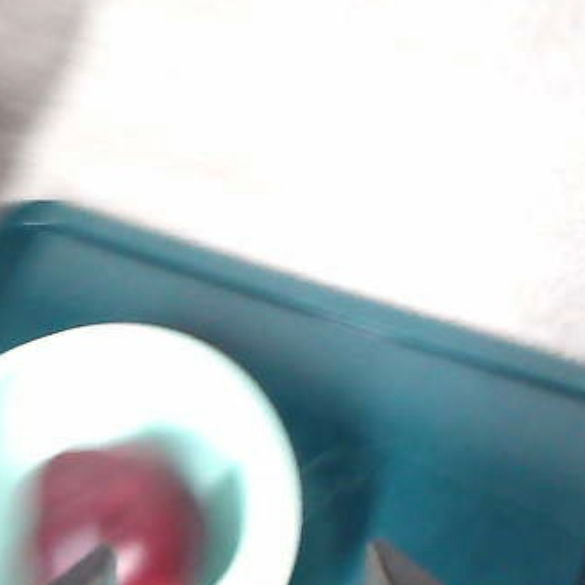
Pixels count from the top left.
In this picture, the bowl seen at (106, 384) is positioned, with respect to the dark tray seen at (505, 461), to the left.
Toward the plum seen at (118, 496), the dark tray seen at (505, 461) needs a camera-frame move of 12.4 cm to the left, 0.7 cm down and 3.7 cm back.
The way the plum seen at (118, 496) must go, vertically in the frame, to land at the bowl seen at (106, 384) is up.
